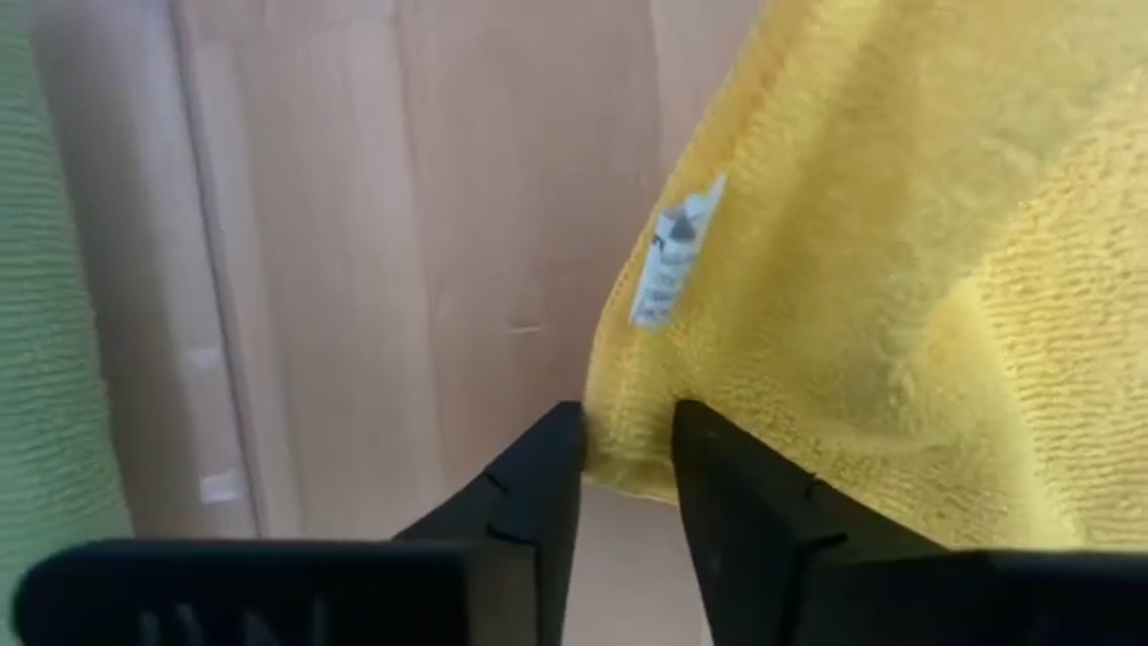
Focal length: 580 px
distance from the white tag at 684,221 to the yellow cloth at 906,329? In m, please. 0.038
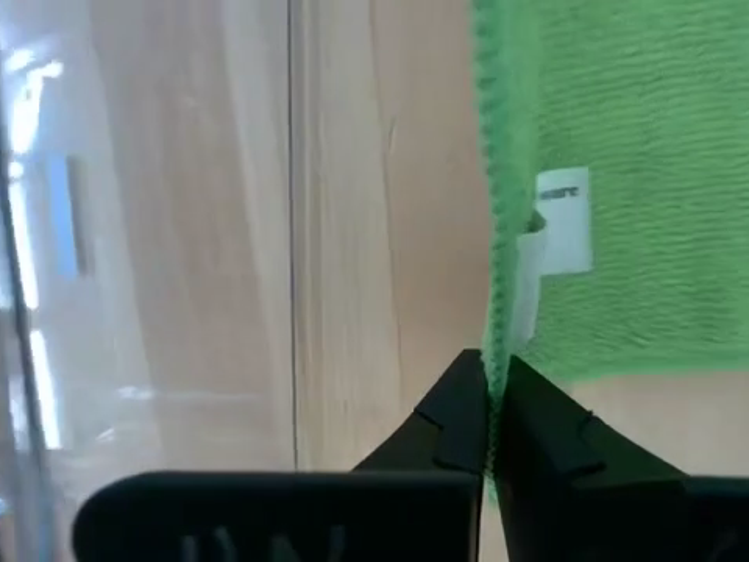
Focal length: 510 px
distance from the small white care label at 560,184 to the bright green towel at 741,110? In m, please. 0.041
